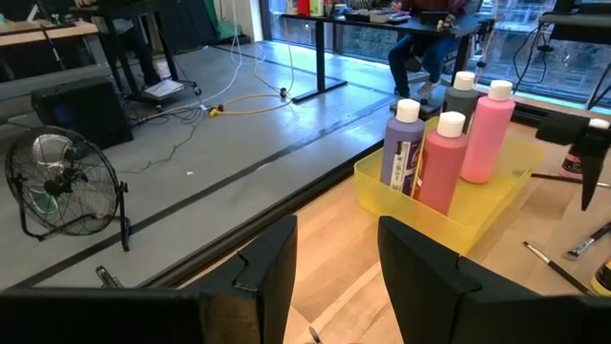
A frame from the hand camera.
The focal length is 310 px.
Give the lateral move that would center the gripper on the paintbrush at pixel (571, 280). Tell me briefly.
Something like 0.30 metres right.
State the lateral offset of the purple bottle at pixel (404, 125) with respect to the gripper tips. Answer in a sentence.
It's 0.11 metres right.
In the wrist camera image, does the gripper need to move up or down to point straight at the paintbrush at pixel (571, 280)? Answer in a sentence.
Nudge it down.
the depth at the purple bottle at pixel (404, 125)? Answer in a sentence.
I'd estimate 0.39 metres.
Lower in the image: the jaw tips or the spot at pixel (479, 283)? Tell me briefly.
In the image, the spot at pixel (479, 283) appears lower than the jaw tips.
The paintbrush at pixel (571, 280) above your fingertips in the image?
No.
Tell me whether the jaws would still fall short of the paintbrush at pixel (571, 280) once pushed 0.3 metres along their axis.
no
